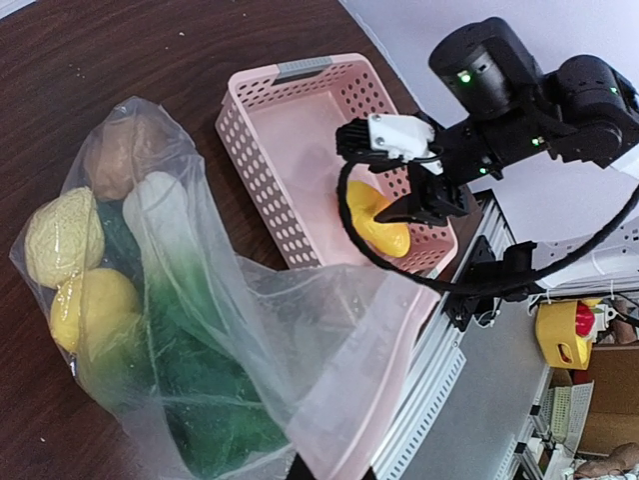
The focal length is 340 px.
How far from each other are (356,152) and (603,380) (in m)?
2.475

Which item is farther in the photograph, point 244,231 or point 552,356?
point 552,356

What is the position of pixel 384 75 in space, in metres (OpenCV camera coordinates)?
(0.101, -0.310, 0.537)

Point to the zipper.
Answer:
(385, 371)

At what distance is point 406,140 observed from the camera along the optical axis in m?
0.271

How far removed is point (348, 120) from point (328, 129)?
0.039m

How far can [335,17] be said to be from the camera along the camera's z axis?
1.619ft

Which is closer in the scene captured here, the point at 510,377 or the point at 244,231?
the point at 244,231

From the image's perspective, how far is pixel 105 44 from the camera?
280mm

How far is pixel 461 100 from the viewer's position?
0.227 meters

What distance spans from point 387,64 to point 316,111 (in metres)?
0.231

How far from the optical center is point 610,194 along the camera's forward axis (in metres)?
0.496

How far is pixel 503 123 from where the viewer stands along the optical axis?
23.8cm

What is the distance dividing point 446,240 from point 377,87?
0.224 m

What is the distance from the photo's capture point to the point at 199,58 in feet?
1.138

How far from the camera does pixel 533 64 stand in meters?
0.200

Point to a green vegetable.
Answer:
[200, 400]

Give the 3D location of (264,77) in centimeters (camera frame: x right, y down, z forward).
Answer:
(-6.5, -17.5, 30.7)

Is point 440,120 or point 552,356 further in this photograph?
point 552,356
